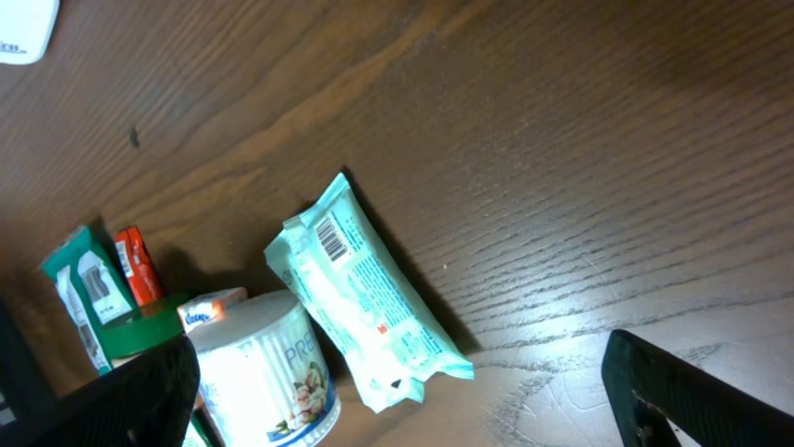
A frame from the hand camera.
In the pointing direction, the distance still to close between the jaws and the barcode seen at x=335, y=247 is 13 cm.
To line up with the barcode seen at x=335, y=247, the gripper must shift left.
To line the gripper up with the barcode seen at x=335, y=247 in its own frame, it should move 3 cm to the left and 4 cm down.
